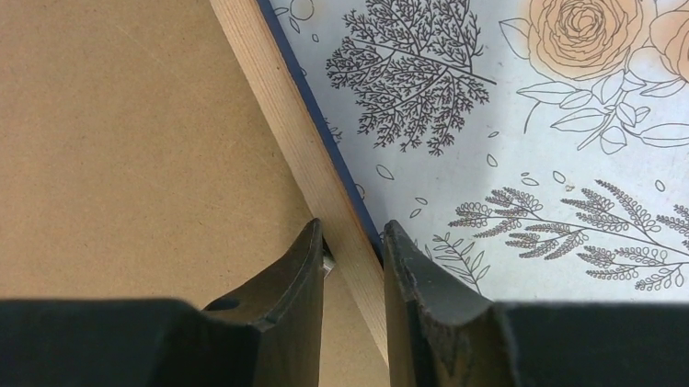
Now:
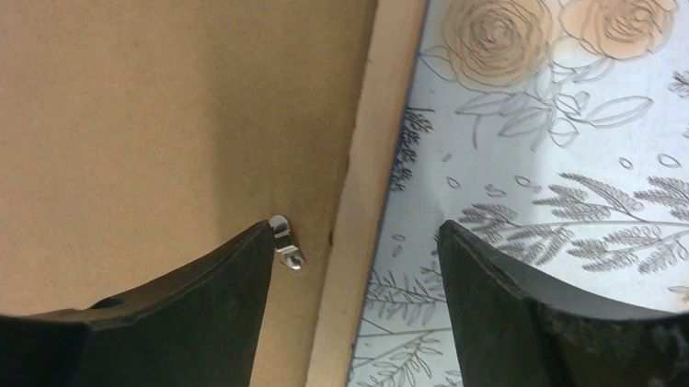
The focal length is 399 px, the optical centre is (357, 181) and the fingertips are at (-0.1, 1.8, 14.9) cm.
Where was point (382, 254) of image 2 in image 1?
[399, 212]
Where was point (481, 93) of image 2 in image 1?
[548, 79]
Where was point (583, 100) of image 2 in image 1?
[643, 115]
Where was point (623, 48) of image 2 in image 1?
out of view
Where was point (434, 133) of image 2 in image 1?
[489, 107]
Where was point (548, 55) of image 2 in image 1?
[626, 60]
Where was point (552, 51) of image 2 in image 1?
[631, 57]
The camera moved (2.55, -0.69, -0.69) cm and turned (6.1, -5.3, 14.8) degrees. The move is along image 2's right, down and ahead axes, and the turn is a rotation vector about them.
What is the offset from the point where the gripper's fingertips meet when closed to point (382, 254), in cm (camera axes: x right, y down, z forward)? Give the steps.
Match in image 1: (399, 212)
Lens distortion: small
Without the rotation = (399, 212) rotated by (-6.1, 5.3, -14.8) degrees = (450, 239)
Shift in x = 450 - 382 = 68 px
Pixels from centre = 450 - 357 = 93 px
Depth = (focal length · move right - pixels from centre · move ahead) / shift = (399 · 2.55 - 93 · (-0.69)) / 68 = (1017.45 - (-64.17)) / 68 = 1081.62 / 68 = 15.9 cm
Right of the camera = (x - centre x) · depth / focal length = (382 - 357) · 15.9 / 399 = 1.0 cm
Down from the camera = (y - centre y) · depth / focal length = (254 - 181) · 15.9 / 399 = 2.9 cm
From the fingertips = (right, down, depth) - fingertips = (1.0, 2.9, 15.9) - (-0.1, 1.8, 14.9) = (1.1, 1.1, 1.0) cm
Is that point where the fingertips would close? maybe
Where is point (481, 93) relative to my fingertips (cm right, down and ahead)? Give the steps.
Match in image 1: (548, 79)
Lens distortion: small
Without the rotation = (548, 79) rotated by (-6.1, 5.3, -14.8) degrees = (561, 69)
Shift in x = 561 - 481 = 80 px
Pixels from centre = 561 - 357 = 204 px
Depth = (focal length · move right - pixels from centre · move ahead) / shift = (399 · 2.55 - 204 · (-0.69)) / 80 = (1017.45 - (-140.76)) / 80 = 1158.21 / 80 = 14.5 cm
Right of the camera = (x - centre x) · depth / focal length = (481 - 357) · 14.5 / 399 = 4.5 cm
Down from the camera = (y - centre y) · depth / focal length = (93 - 181) · 14.5 / 399 = -3.2 cm
From the fingertips = (right, down, depth) - fingertips = (4.5, -3.2, 14.5) - (-0.1, 1.8, 14.9) = (4.6, -5.0, -0.4) cm
Is that point where the fingertips would close? no
